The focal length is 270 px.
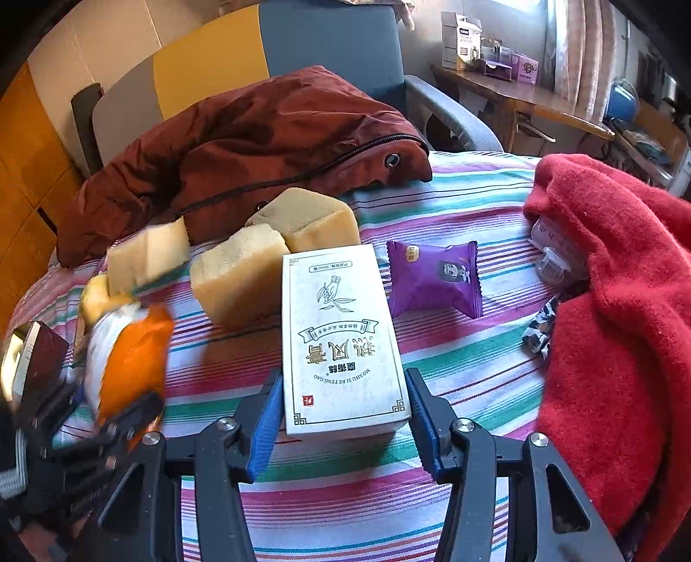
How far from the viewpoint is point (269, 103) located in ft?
0.656

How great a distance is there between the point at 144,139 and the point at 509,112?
0.732 meters

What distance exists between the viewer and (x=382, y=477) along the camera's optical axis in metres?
0.121

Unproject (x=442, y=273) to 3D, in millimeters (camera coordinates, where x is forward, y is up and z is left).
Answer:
(155, 18, -60)

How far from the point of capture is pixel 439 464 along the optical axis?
63 mm

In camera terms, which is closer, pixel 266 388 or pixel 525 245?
pixel 266 388

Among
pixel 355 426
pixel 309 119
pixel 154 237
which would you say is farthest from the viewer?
pixel 309 119

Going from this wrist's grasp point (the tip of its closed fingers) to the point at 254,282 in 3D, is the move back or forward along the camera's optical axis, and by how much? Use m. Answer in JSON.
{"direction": "forward", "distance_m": 0.020}

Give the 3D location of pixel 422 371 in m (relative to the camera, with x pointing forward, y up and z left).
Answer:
(0.152, -0.041, -0.047)

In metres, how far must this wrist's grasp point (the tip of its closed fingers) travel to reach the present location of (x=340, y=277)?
0.049

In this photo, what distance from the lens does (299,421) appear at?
0.095 meters

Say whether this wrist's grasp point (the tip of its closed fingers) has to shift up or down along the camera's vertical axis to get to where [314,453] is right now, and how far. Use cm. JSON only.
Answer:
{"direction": "down", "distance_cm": 4.8}

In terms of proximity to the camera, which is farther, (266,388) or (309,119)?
(309,119)

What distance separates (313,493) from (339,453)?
0.093 ft

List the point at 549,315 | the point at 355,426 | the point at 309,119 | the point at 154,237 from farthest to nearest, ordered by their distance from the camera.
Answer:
1. the point at 309,119
2. the point at 154,237
3. the point at 549,315
4. the point at 355,426

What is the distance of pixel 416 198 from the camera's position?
230 millimetres

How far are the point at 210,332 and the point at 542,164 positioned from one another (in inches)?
13.56

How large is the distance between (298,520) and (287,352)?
0.326 ft

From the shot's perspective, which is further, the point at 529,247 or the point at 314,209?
the point at 529,247

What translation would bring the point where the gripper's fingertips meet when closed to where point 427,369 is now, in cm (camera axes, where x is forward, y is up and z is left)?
(2.3, -0.4, -4.9)

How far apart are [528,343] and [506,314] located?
2.7cm

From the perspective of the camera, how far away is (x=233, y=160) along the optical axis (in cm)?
22.1

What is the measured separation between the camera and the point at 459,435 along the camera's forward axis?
6.9 cm

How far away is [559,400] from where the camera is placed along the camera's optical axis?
0.375 feet

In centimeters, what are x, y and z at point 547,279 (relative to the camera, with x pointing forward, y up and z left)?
(16.7, 1.8, -16.2)

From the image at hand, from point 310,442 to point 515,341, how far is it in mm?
146

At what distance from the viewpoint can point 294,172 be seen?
23.3 centimetres
